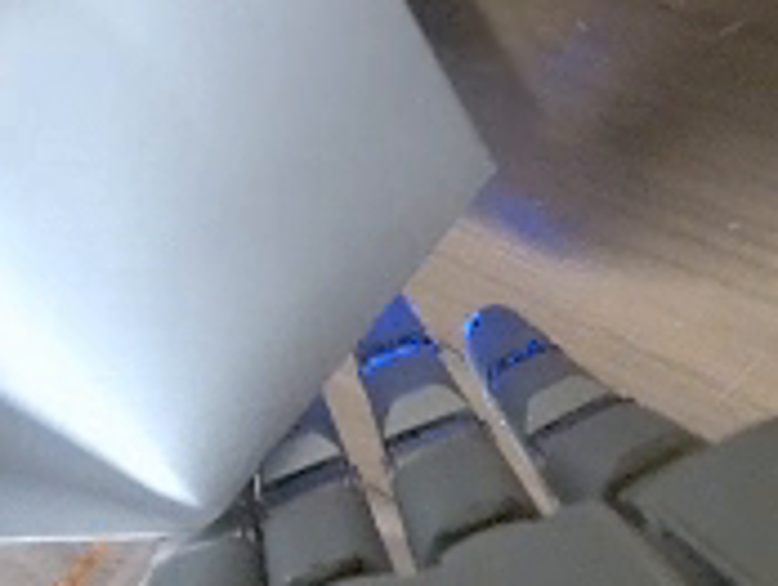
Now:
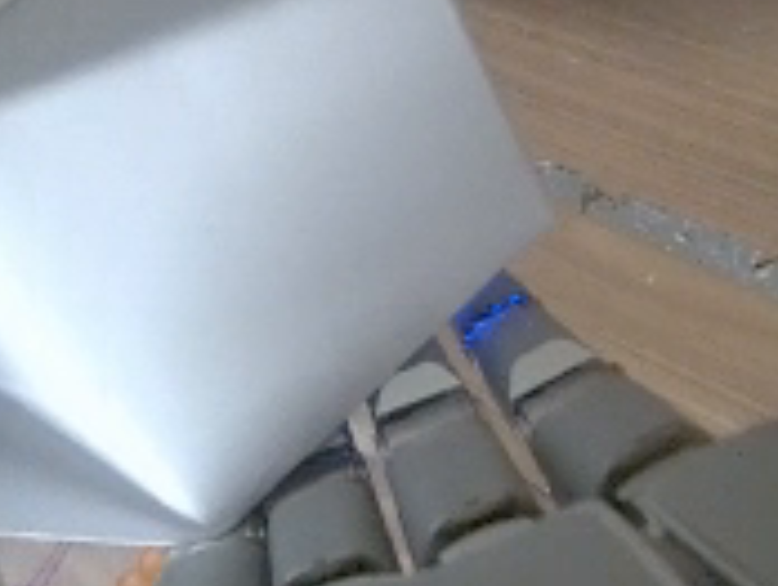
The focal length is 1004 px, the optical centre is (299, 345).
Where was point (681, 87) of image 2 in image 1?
[506, 285]
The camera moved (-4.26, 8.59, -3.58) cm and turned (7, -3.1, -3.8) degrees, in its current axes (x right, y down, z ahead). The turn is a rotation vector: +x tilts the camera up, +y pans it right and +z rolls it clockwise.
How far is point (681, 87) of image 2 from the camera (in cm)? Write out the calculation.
In image 1: (506, 285)
Lens distortion: small, but non-square pixels can throw off triangulation
Estimated depth ≈ 27.8 cm
